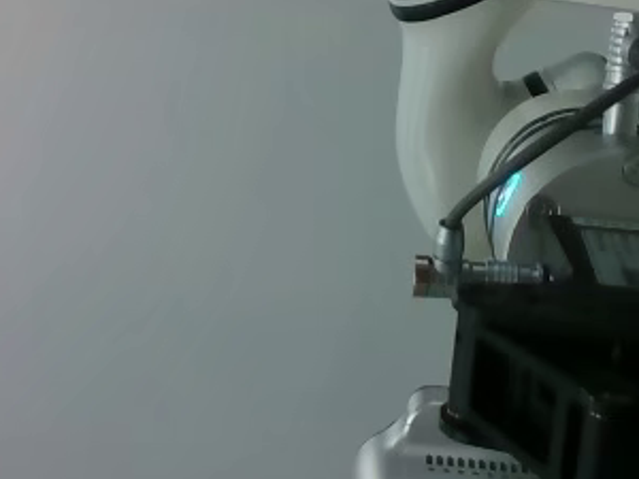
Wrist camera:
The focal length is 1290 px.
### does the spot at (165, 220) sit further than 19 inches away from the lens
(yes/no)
yes

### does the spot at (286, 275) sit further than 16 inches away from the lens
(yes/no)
yes

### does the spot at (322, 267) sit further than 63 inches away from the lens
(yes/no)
no

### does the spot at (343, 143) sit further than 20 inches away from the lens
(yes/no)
yes

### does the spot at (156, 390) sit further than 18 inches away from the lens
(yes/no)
yes

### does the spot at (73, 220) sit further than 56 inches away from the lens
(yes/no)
no

